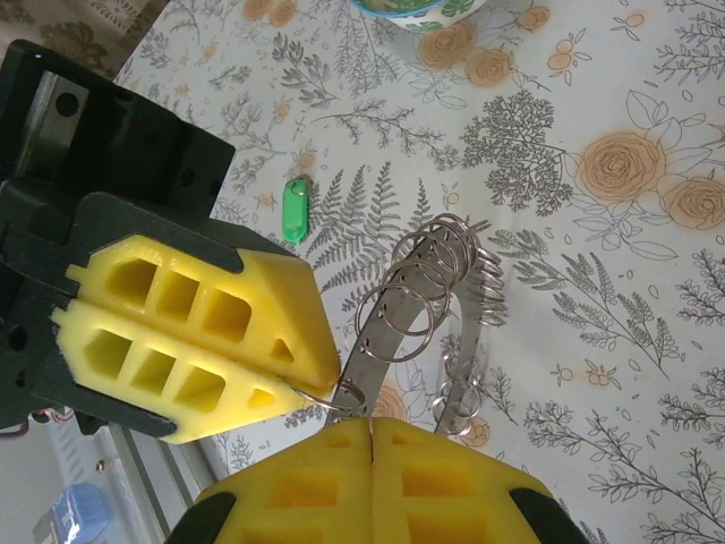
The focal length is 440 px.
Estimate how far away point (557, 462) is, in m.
0.215
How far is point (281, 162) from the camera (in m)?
0.351
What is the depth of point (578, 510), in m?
0.207
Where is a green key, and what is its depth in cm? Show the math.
Location: (297, 211)
Opposite edges: (294, 243), (297, 177)
Apparent size = sqrt((297 - 294)^2 + (243 - 177)^2) = 66 px
Actual size: about 5.1 cm
Distance from the camera = focal length * actual size / apparent size = 440 * 5.1 / 66 = 34.0 cm
